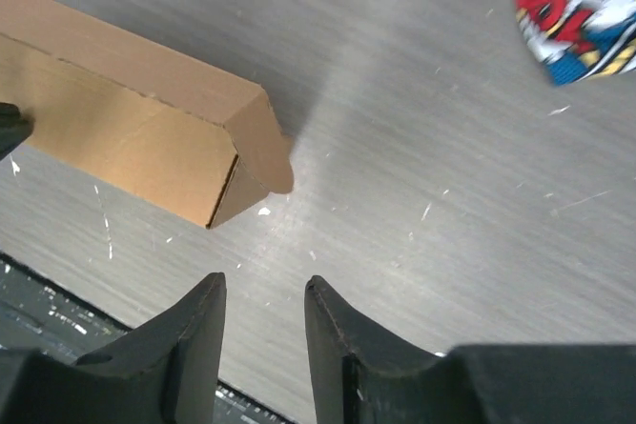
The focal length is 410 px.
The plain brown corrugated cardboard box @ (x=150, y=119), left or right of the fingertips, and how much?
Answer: Left 6.2 cm.
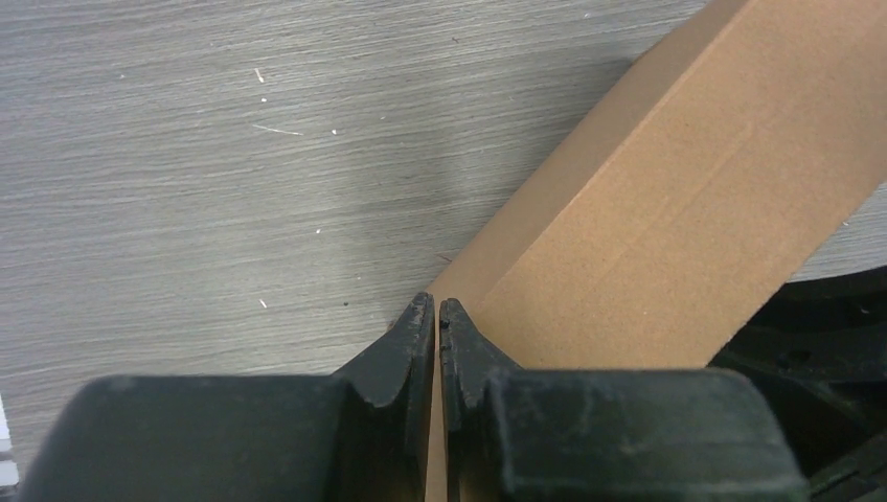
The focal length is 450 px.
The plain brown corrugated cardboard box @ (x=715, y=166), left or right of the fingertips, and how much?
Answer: Right 9.1 cm.
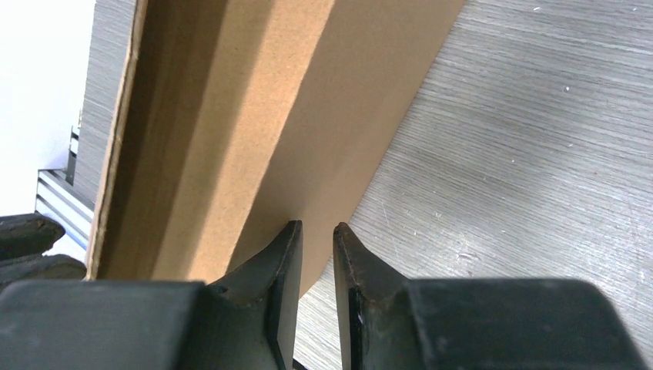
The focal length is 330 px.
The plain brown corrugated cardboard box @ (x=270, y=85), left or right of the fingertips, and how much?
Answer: Left 1.4 cm.
